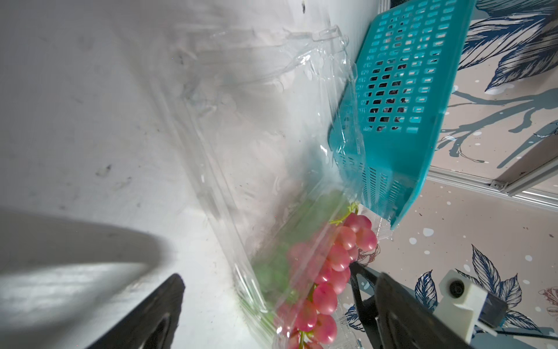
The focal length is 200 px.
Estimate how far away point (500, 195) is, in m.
0.680
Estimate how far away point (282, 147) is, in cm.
16.4
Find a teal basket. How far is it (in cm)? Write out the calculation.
Pixel: (407, 61)
Endpoints: (356, 95), (443, 117)
Size in pixels = √((443 - 356)² + (117 - 95)²) = 90 px
Actual size ≈ 9.3 cm
Depth = focal length × actual size / size in pixels = 200 × 9.3 / 90 = 20.7 cm
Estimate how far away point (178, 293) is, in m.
0.091
